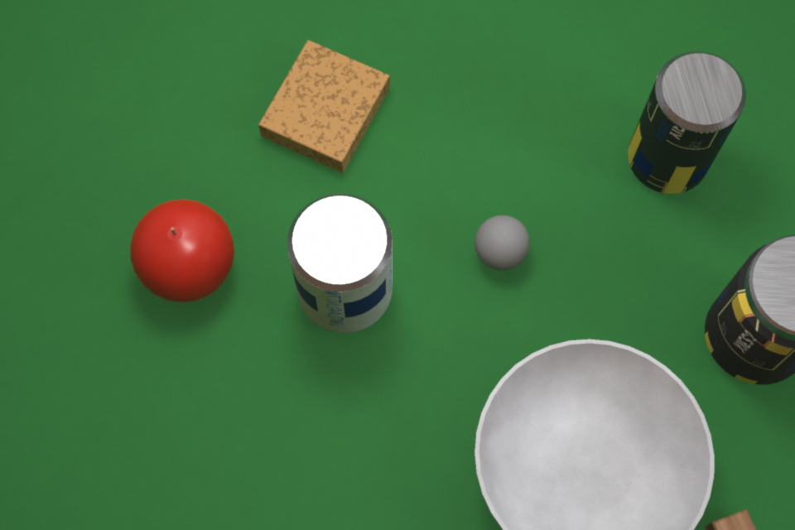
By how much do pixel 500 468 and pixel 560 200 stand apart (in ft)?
0.748

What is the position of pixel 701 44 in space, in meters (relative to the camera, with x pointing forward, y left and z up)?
(1.061, -0.256, 0.186)

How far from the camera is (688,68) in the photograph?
36.06 inches

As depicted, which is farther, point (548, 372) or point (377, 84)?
point (377, 84)

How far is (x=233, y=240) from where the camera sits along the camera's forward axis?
961 millimetres

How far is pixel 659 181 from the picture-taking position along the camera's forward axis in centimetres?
99.4

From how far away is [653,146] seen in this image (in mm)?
954

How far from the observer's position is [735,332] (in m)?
0.899

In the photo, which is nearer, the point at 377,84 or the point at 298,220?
the point at 298,220

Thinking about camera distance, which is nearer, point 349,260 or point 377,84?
point 349,260

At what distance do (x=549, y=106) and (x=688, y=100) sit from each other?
0.159 m

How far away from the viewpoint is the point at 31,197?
101.2 centimetres

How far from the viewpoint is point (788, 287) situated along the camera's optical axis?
857 millimetres

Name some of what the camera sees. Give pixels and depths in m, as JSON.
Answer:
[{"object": "can", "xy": [686, 121], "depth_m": 0.902}]

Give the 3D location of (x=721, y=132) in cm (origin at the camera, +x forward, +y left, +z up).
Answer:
(91.0, -23.5, 9.6)

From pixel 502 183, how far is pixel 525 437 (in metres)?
0.210

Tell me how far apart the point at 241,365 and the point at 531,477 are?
23.6cm

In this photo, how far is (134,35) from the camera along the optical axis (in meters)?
1.062
